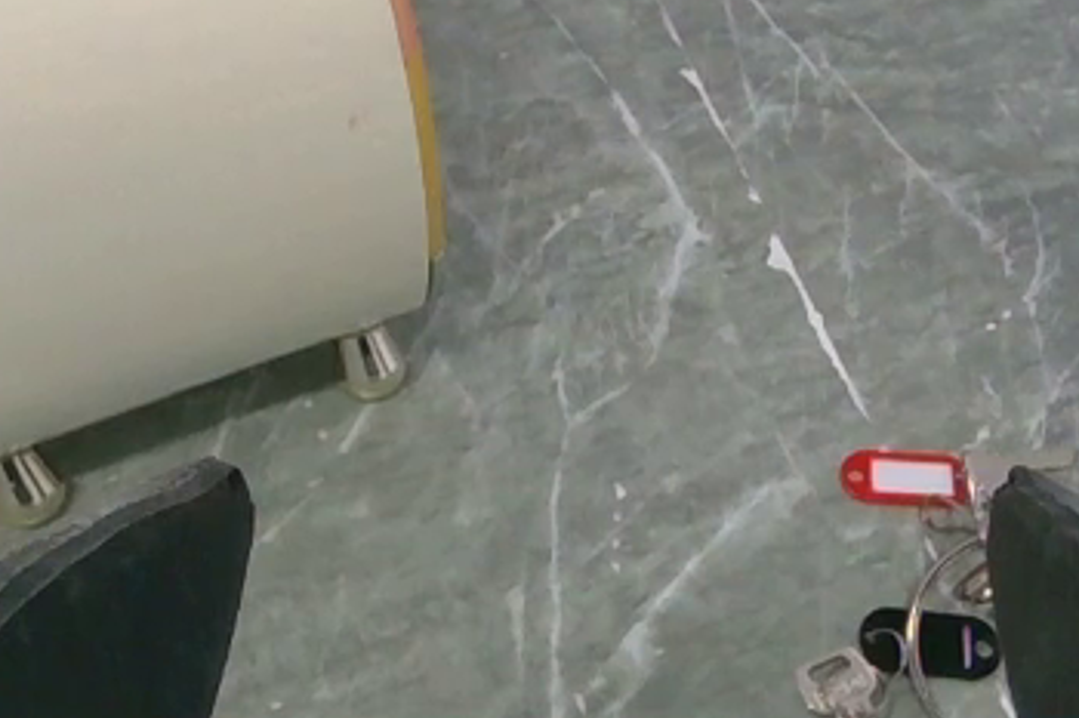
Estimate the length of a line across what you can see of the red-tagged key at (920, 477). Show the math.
Real size ≈ 4.7 cm
Edges: (840, 477), (966, 477)
Apparent size = 966 - 840 = 126 px
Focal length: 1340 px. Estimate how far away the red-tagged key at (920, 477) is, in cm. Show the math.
Depth = focal length · real size / apparent size = 1340 · 4.7 / 126 = 50.0 cm
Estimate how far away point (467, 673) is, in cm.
43.3
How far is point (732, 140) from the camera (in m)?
0.606
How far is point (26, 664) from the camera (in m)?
0.099
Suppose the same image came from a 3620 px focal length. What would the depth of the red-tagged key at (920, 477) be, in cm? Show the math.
Depth = focal length · real size / apparent size = 3620 · 4.7 / 126 = 135.0 cm
